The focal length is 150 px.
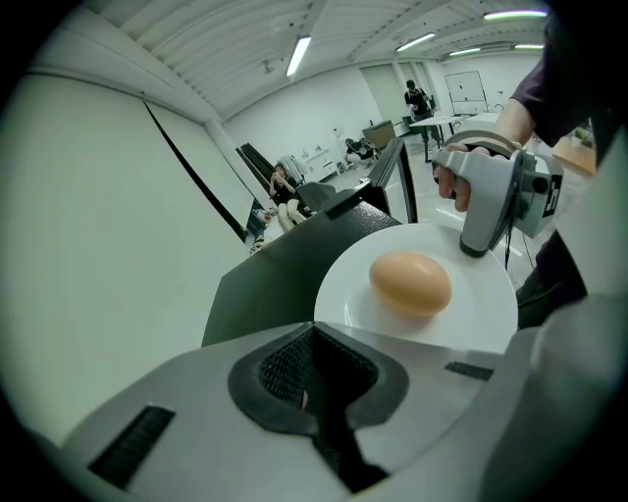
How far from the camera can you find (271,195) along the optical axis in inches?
95.72

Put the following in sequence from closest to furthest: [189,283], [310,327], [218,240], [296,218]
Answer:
[310,327], [189,283], [218,240], [296,218]

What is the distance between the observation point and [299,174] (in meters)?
2.318

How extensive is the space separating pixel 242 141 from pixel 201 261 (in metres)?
3.727

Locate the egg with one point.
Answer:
(411,282)

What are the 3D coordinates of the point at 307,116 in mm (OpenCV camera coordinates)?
(-154, -3536, 3123)

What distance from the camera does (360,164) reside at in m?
3.358

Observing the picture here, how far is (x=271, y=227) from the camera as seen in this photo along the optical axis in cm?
237.9

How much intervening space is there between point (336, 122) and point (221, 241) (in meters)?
4.406

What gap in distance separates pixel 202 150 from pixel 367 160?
11.242ft

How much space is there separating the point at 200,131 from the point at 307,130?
2.645 metres

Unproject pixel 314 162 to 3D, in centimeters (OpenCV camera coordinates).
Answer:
(2.7, -232.2, 358.8)

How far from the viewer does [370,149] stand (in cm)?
302.4

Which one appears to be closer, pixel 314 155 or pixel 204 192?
pixel 204 192

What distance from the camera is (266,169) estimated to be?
2.906 metres

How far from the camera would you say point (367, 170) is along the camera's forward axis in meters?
3.263

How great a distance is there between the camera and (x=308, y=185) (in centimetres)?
151.2

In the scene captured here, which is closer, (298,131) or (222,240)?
(222,240)
